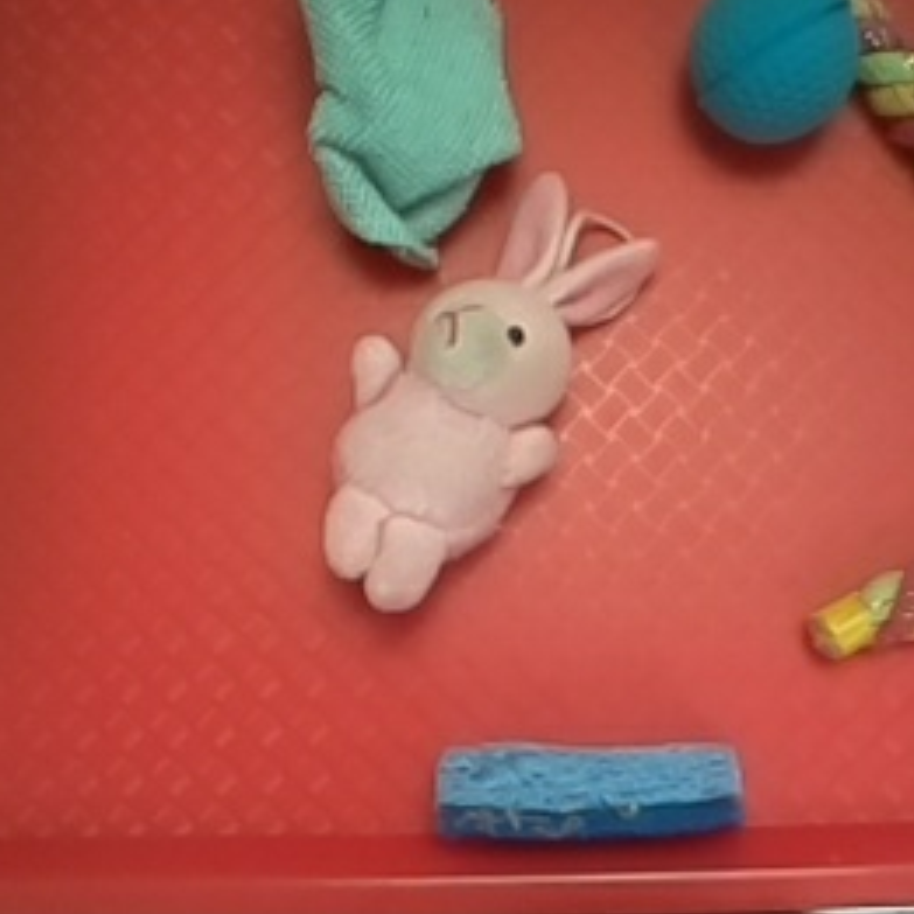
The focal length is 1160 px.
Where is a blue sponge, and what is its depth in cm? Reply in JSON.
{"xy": [590, 793], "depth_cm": 26.0}
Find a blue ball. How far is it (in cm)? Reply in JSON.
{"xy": [772, 50], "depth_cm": 26.2}
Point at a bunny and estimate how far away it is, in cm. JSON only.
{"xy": [453, 418], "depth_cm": 25.4}
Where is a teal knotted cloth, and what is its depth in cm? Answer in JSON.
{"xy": [404, 57], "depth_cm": 25.3}
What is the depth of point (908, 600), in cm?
27.4
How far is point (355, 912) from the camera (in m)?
0.267
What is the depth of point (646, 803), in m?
0.258
